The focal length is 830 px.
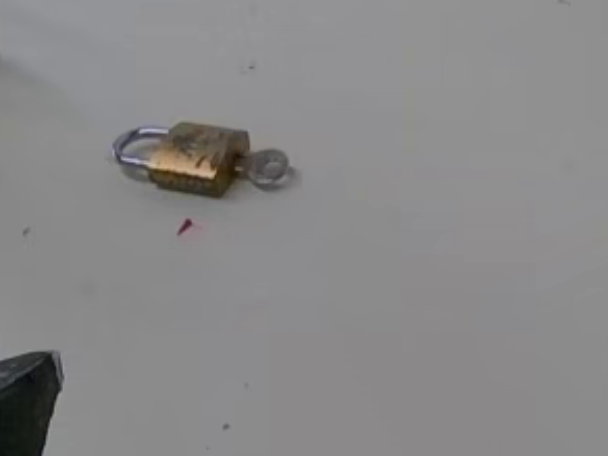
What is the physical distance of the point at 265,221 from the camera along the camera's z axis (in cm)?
22.4

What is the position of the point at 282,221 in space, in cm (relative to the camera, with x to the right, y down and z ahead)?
(-0.6, -0.1, 22.3)

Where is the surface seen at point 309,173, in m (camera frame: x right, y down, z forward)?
(0.001, -0.015, 0.236)

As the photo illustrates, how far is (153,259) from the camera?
0.218 meters

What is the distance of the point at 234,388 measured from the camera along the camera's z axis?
0.595 ft

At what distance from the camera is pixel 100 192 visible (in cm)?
24.1

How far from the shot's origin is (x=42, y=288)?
0.214m

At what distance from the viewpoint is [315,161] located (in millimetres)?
239

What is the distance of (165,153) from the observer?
9.49 inches

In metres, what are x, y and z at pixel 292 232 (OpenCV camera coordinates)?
(-0.003, 0.001, 0.219)

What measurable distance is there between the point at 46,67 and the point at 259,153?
0.104 m

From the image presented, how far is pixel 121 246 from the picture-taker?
8.76 inches

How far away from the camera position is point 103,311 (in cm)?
20.5
